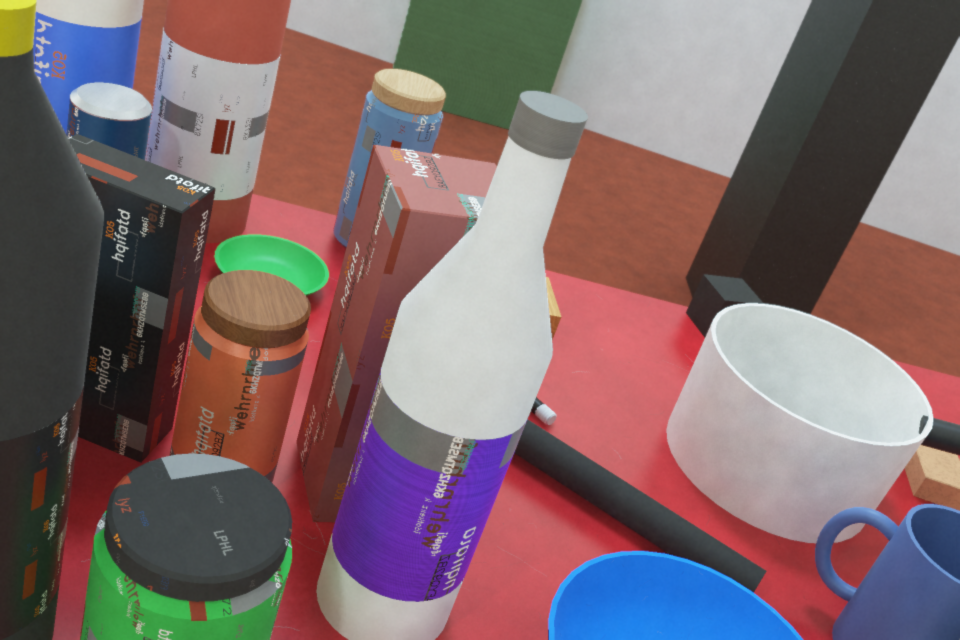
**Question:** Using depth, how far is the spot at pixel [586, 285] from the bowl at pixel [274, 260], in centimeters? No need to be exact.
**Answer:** approximately 30 cm

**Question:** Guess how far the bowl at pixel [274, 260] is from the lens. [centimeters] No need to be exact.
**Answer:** approximately 86 cm

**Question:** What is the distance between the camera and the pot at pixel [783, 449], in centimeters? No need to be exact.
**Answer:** approximately 72 cm

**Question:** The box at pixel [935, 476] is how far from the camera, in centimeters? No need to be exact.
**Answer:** approximately 84 cm

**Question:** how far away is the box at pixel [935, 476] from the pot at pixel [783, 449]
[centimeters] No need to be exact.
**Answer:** approximately 20 cm

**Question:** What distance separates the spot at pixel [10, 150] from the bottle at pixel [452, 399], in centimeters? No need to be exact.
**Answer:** approximately 21 cm

